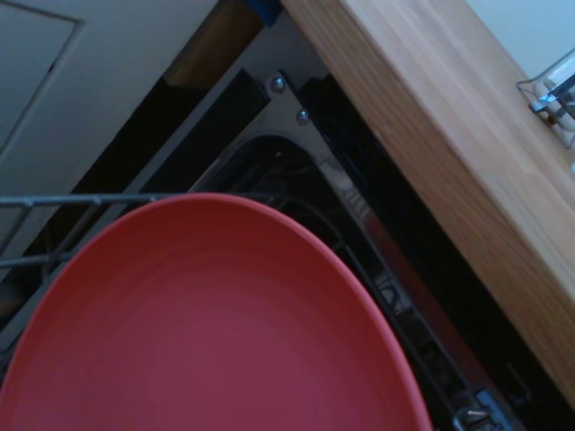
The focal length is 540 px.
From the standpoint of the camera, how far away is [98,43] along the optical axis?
0.945ft

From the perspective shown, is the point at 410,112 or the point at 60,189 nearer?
the point at 410,112

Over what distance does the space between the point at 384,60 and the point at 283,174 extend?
13.2 cm

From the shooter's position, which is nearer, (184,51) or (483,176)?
(483,176)

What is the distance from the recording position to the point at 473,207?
0.783ft

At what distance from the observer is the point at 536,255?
0.738ft

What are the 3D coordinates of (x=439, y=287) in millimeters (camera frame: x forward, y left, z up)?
(279, -75, -36)

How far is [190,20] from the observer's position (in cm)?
30.8

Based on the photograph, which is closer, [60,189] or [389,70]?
[389,70]

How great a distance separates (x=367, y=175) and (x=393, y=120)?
0.159ft

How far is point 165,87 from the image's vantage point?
1.182 feet

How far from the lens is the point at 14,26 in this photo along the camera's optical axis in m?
0.25

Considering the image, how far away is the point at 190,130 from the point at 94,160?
0.07 m

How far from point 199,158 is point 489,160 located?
0.628 feet

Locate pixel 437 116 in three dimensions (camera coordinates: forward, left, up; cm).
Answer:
(24.9, -6.6, 4.7)

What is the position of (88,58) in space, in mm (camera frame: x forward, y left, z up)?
(293, 111, 86)

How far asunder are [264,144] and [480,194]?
15.5 centimetres

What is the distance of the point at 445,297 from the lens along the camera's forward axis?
0.911ft

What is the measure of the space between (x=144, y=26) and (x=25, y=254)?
0.776ft

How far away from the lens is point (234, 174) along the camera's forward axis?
1.217 feet

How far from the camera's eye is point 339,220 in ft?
1.24
